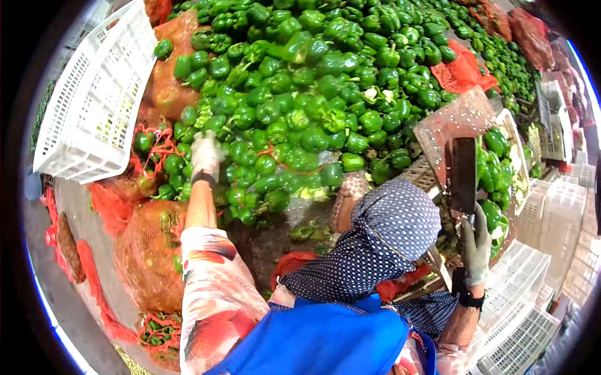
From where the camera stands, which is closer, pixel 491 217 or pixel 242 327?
pixel 242 327

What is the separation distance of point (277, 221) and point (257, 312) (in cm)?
47.4

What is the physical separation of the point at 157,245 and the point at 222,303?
0.433 metres

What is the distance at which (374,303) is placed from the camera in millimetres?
307

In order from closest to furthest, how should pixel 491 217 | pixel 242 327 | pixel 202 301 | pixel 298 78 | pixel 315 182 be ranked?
pixel 242 327
pixel 202 301
pixel 491 217
pixel 298 78
pixel 315 182

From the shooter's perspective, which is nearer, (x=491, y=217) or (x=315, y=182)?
(x=491, y=217)

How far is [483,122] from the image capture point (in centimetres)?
32.6

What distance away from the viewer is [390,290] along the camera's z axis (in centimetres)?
61.5

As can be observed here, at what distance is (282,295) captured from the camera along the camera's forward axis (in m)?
0.345

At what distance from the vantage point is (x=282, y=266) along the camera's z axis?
2.182ft

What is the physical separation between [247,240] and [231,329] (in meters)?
0.563

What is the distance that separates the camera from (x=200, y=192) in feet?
1.145

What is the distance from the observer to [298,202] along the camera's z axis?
2.125 feet

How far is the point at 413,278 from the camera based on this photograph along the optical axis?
0.681 meters

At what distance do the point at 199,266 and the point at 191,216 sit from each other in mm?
130

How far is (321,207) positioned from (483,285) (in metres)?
0.533

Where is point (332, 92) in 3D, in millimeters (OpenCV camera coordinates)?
(44, -299, 511)

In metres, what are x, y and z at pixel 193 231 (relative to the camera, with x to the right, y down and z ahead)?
(-0.215, 0.065, 0.282)

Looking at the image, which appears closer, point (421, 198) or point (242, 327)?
point (242, 327)

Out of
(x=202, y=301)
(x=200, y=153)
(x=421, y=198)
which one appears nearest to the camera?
(x=202, y=301)

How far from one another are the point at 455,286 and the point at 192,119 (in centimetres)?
84.7

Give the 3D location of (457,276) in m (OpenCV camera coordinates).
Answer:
(0.288, 0.170, 0.291)

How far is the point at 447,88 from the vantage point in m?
0.550
